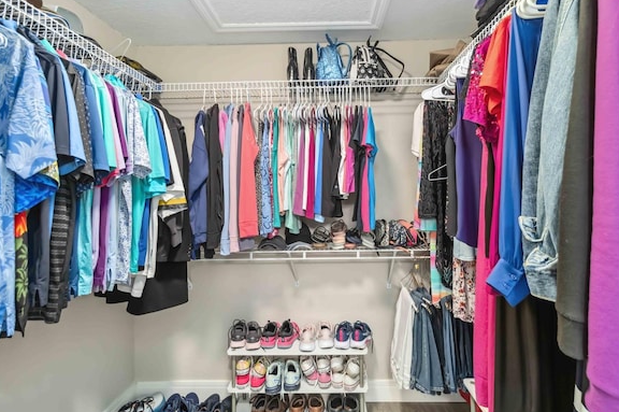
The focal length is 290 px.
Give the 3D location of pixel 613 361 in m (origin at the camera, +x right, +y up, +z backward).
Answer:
(0.46, -0.23, -0.44)

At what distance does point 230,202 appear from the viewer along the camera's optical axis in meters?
1.61

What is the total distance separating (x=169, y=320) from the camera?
2135mm

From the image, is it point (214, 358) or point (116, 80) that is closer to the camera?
point (116, 80)

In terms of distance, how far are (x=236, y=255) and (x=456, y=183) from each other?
54.2 inches

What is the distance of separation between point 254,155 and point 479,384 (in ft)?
4.50

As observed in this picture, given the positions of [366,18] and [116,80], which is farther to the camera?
[366,18]

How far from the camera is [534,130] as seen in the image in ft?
2.06

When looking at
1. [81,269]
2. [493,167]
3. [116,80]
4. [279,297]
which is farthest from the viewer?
[279,297]

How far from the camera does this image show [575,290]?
1.57 feet

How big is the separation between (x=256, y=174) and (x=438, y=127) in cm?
101

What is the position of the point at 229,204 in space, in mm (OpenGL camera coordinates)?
(-436, 8, -1609)

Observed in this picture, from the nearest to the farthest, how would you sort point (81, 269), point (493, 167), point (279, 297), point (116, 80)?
point (493, 167) < point (81, 269) < point (116, 80) < point (279, 297)

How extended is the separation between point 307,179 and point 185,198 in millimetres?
652

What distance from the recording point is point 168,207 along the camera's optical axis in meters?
1.41

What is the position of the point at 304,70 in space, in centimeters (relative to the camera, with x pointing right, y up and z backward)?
(-3, 88, -187)

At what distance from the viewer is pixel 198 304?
83.4 inches

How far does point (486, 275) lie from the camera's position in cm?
81

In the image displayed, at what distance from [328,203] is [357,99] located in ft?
2.70

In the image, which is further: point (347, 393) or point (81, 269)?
point (347, 393)

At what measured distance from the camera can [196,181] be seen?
5.11ft

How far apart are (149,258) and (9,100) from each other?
770 mm

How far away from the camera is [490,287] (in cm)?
72
